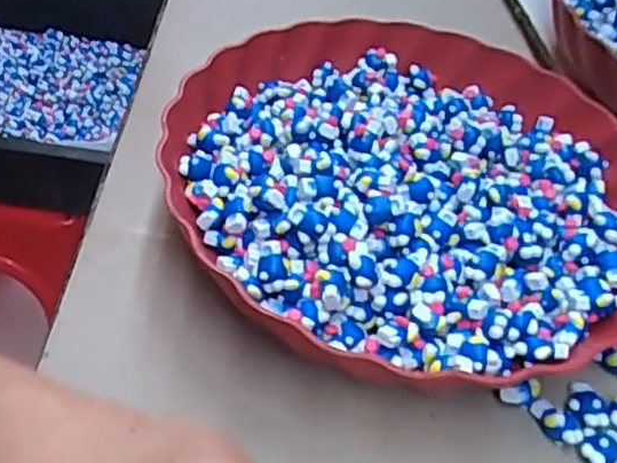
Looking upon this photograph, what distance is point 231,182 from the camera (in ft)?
1.206

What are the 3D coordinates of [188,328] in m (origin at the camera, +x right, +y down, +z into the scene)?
(-0.057, 0.046, 0.349)

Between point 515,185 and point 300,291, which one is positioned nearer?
point 300,291

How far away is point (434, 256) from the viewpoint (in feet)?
1.177

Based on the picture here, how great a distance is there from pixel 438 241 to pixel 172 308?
133 millimetres

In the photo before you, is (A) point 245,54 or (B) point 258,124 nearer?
(B) point 258,124

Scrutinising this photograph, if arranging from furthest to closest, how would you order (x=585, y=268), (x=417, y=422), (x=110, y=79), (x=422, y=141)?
1. (x=110, y=79)
2. (x=422, y=141)
3. (x=585, y=268)
4. (x=417, y=422)

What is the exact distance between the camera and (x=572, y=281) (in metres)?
0.374

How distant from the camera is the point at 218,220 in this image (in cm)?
36.0

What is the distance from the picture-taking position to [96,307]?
357mm

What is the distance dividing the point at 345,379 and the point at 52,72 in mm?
628

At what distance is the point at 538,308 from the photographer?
1.153 ft

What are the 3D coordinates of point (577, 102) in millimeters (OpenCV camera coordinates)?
(154, -74, 443)

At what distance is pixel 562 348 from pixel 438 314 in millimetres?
55

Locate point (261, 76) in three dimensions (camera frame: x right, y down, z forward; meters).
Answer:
(-0.028, -0.093, 0.441)

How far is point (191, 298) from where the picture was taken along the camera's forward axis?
1.175 feet

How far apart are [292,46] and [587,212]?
0.632ft

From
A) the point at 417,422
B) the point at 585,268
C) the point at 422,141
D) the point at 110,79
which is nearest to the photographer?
the point at 417,422

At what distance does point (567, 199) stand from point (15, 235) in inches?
21.27

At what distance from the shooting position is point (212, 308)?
35.3 cm

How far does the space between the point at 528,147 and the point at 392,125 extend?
82 millimetres

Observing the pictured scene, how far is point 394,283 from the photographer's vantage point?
337mm

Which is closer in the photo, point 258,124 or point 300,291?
point 300,291
